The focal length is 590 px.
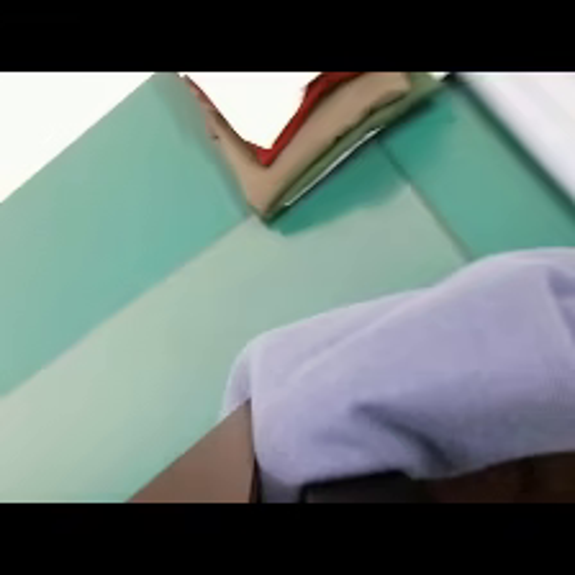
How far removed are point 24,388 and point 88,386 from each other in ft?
0.290

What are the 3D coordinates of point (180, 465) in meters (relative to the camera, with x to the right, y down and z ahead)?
(-0.014, 0.030, 0.119)

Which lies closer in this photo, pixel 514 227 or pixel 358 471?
pixel 358 471

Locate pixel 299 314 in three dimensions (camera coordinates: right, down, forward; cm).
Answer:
(4.4, -0.4, 52.2)

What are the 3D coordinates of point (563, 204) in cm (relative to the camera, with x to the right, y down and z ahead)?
(24.5, -9.0, 46.1)

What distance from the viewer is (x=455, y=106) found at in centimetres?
53.6

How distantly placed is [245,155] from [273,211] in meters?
0.061

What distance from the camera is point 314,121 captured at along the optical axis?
1.758 feet

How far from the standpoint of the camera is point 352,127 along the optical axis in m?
0.527

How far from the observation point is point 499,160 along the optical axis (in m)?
0.499

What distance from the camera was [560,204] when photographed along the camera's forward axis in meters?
0.462

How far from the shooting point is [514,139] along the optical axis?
19.60 inches

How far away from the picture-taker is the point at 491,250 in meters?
0.469

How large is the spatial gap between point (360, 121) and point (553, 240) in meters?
0.191

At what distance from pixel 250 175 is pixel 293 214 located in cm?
5.5

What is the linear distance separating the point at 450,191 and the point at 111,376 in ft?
1.180

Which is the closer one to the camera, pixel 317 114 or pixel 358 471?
pixel 358 471

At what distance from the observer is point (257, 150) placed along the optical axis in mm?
549

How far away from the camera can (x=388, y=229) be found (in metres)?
0.517

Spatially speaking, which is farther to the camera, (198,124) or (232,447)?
(198,124)

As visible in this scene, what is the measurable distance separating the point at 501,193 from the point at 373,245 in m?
0.111
